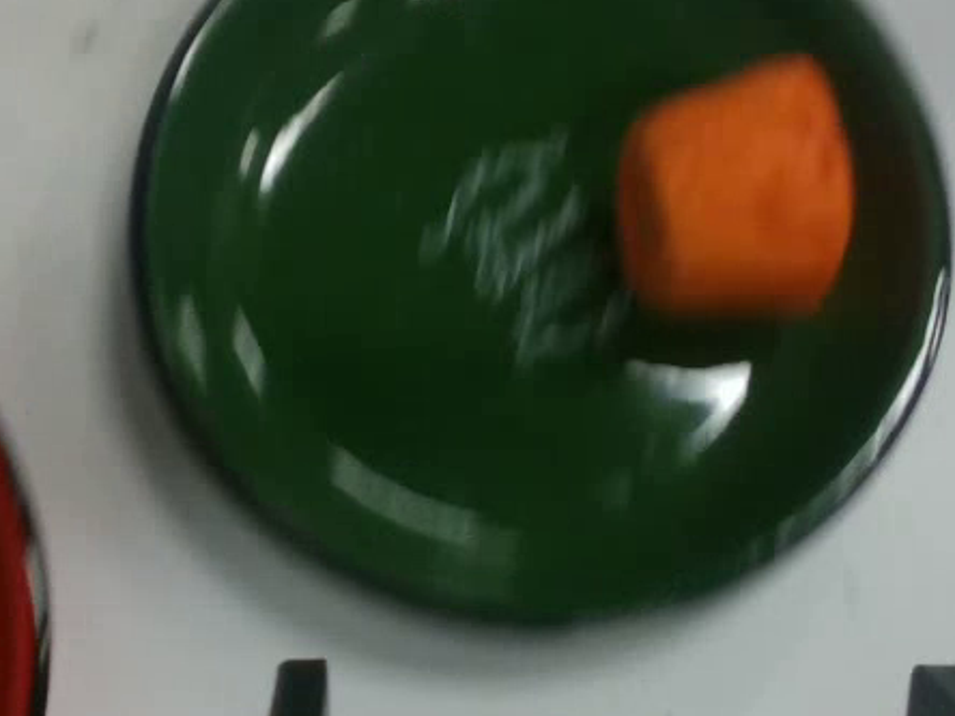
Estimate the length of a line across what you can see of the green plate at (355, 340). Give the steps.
Real size: about 23.0 cm
Opposite edges: (138, 288), (949, 288)
Size in the image = 949 - 138 = 811 px
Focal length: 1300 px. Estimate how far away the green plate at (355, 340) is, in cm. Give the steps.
Distance = focal length * real size / size in the image = 1300 * 23.0 / 811 = 36.9 cm
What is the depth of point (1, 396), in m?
0.379
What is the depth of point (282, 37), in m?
0.397
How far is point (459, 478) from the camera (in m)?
0.368
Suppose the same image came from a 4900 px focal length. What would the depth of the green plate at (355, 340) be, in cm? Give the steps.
Distance = focal length * real size / size in the image = 4900 * 23.0 / 811 = 139.0 cm
